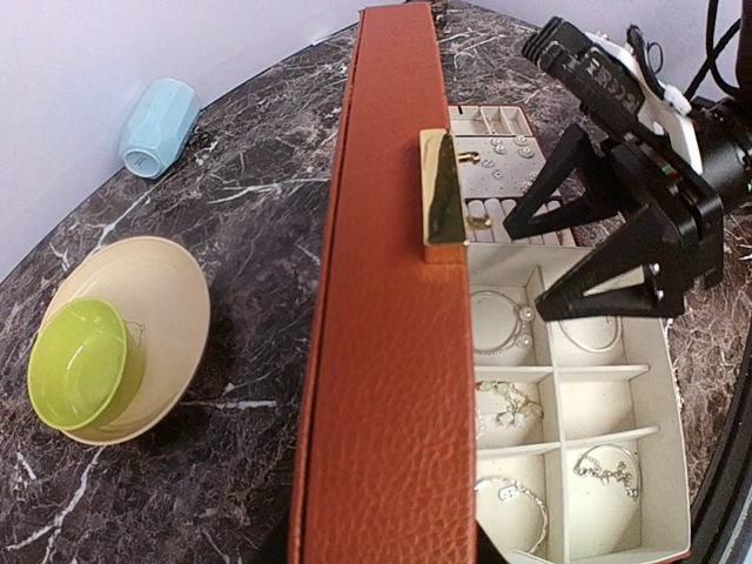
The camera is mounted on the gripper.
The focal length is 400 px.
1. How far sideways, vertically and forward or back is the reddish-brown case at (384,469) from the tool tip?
Right by 0.1 centimetres; up by 3.5 centimetres; back by 2.0 centimetres
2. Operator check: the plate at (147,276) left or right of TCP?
Left
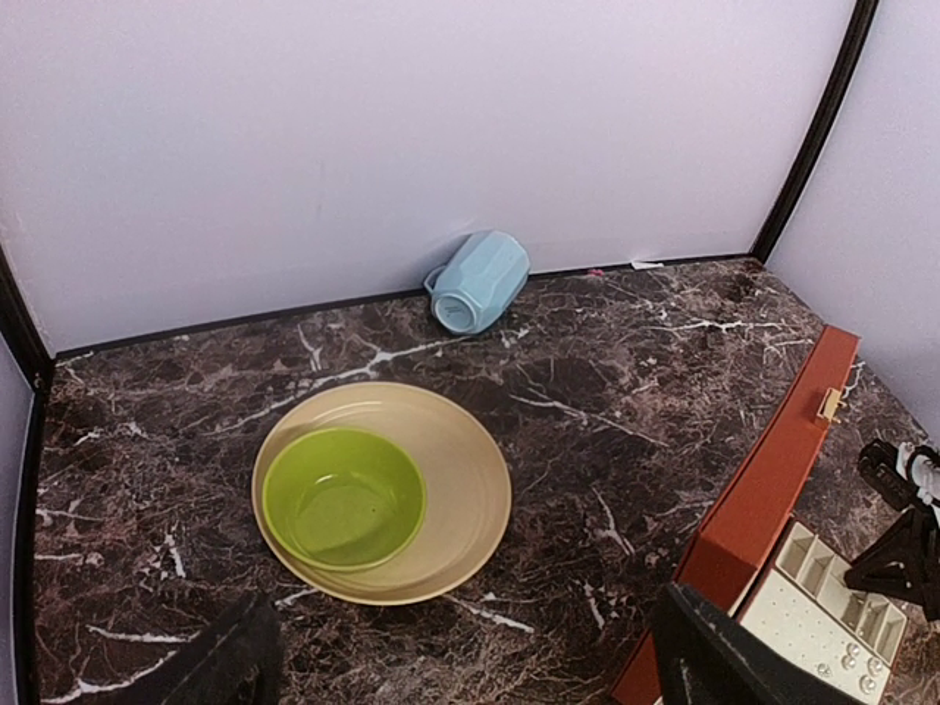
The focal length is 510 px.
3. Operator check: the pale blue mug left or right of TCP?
Right
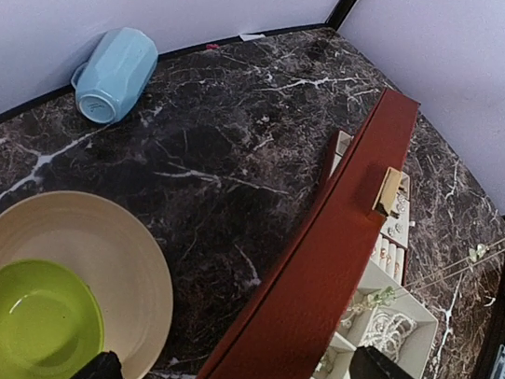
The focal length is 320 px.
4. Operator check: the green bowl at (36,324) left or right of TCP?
Left
